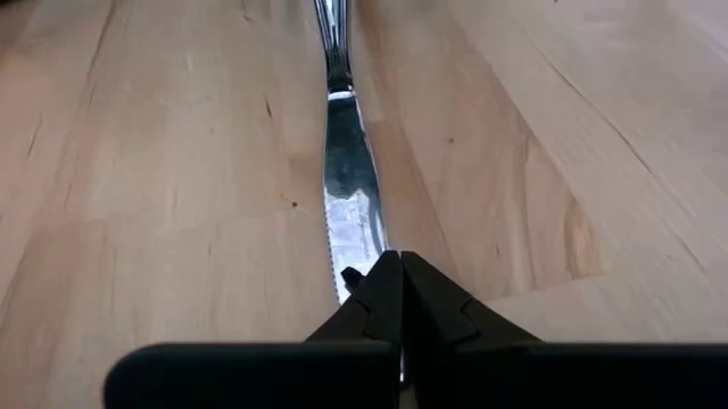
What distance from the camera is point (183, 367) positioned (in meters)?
0.035

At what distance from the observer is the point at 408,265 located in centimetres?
9.3

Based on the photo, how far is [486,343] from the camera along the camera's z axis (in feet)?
0.185

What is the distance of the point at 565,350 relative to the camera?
35 mm

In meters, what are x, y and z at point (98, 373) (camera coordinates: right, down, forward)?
(-0.088, 0.054, 0.120)

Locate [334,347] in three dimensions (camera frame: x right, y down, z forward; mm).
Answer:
(-3, 14, 36)

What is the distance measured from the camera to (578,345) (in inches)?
1.40

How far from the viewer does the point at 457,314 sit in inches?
2.65

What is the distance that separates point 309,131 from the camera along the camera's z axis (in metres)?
0.164

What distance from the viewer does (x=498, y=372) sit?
42mm

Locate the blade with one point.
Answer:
[346, 194]

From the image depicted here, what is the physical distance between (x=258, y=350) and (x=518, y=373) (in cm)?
2.6
